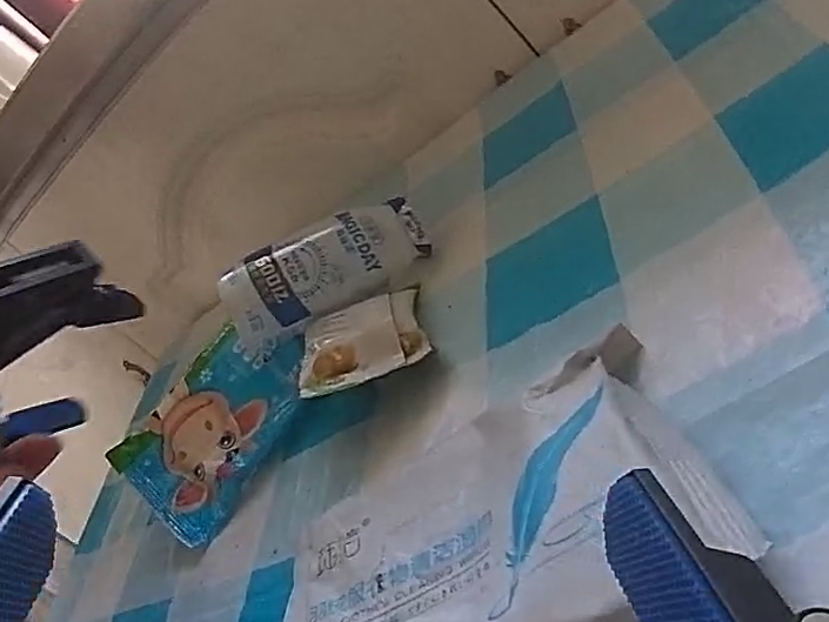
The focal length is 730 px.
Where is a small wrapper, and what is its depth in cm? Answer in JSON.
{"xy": [361, 347], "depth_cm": 28.3}
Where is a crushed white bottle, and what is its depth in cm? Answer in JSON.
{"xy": [319, 272], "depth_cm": 31.1}
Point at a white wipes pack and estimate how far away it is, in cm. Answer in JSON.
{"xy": [449, 566], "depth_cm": 18.1}
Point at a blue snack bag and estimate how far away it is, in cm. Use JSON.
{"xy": [202, 435], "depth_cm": 33.4}
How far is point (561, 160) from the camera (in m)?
0.304
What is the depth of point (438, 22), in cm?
39.6
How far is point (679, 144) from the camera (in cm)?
24.5
